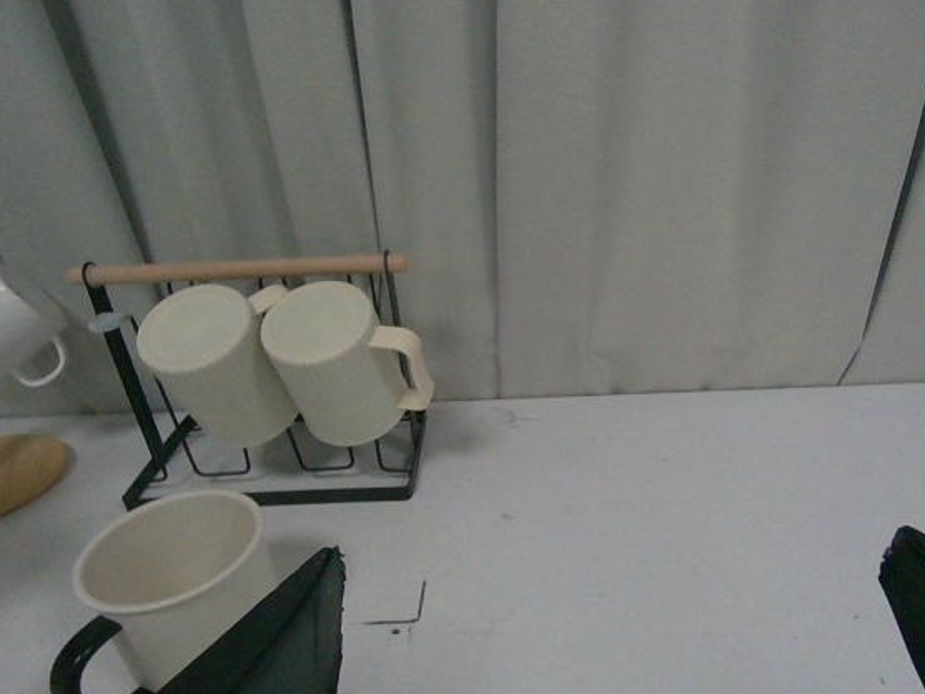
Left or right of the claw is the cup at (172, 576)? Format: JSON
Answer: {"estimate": "left"}
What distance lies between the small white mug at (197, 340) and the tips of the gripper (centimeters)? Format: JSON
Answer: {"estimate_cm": 40.0}
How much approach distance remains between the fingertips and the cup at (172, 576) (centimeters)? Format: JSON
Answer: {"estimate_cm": 21.8}
